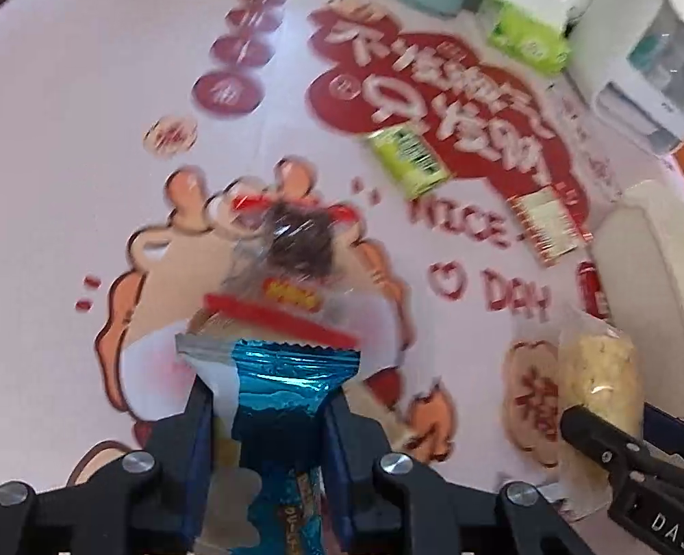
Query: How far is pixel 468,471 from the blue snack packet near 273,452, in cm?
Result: Roughly 17 centimetres.
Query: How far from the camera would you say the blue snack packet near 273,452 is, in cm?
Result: Roughly 10 centimetres.
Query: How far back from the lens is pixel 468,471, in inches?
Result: Roughly 9 inches.
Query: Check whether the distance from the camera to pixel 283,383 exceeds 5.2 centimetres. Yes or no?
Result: Yes.
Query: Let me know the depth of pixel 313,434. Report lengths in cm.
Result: Roughly 10 centimetres.
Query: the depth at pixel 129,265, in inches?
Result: Roughly 8 inches.
